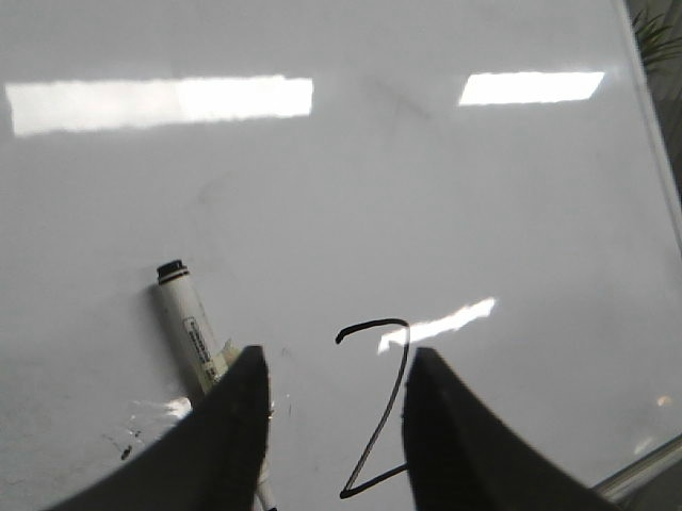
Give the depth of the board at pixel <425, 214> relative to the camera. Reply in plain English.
I'd say 0.36m.
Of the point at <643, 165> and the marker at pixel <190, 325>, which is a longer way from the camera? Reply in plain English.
Probably the point at <643, 165>.
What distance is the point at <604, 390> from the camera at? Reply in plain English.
The depth is 0.43m.
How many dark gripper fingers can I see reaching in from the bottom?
There are two dark gripper fingers.
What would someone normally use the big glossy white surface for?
It is normally used for writing or drawing with dry-erase markers.
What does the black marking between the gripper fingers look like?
It is a thin black line shaped like the number 2 or a letter Z.
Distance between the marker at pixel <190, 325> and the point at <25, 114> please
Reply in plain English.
That's roughly 0.12m.
